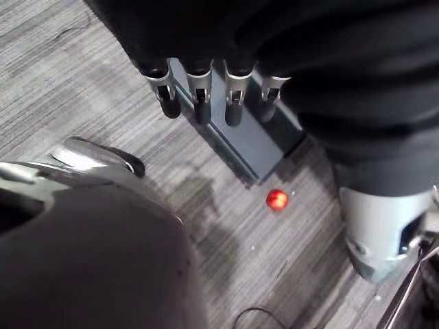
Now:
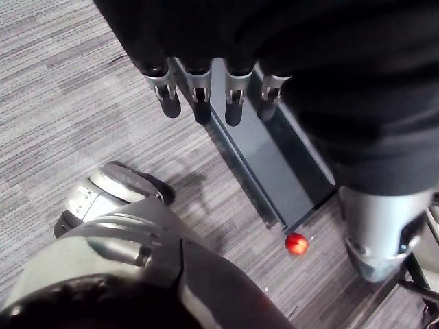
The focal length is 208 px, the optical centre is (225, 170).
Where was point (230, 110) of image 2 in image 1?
on the gripper
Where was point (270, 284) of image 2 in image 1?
[257, 242]
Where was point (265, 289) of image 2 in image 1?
[252, 247]
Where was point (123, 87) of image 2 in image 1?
[72, 62]
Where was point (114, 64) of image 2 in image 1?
[60, 40]
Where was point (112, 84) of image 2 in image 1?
[61, 60]
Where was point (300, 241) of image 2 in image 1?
[279, 196]
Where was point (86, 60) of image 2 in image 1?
[30, 40]
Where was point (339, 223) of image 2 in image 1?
[319, 176]
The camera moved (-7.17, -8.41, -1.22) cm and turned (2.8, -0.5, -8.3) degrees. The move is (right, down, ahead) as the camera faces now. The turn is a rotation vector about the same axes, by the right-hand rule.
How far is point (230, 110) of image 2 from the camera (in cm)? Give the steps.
Match in image 1: it moves with the camera, so can't triangulate
Estimated depth ≈ 16.2 cm
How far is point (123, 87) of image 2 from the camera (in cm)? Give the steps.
Match in image 1: (72, 62)
Lens distortion: small
With the camera's turn undone = (72, 62) rotated by (-2.8, 0.5, 8.3) degrees = (95, 55)
Parallax in y = 55 − 87 = -32 px
Pixels from centre = 55 − 170 = -115 px
Depth = (focal length × move down − pixels from centre × move ahead) / parallax = (208 × (-8.41) − (-115) × (-1.22)) / (-32) = (-1749.28 − 140.3) / (-32) = -1889.58 / (-32) = 59.0 cm
